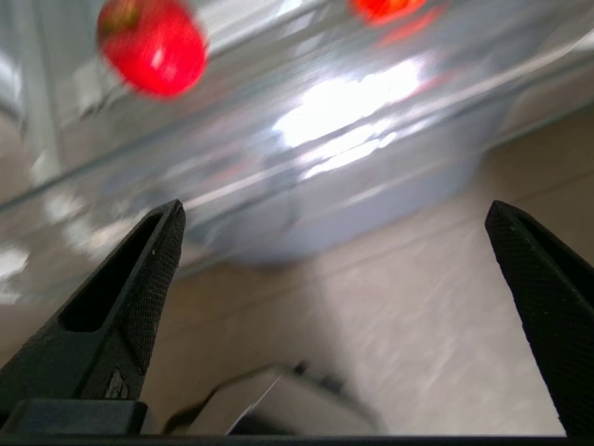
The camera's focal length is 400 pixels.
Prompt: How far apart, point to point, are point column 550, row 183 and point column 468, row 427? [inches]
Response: 26.7 in

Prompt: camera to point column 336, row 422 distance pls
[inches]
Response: 36.7 in

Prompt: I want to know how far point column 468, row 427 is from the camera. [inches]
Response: 37.6 in

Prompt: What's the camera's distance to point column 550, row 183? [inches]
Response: 42.3 in

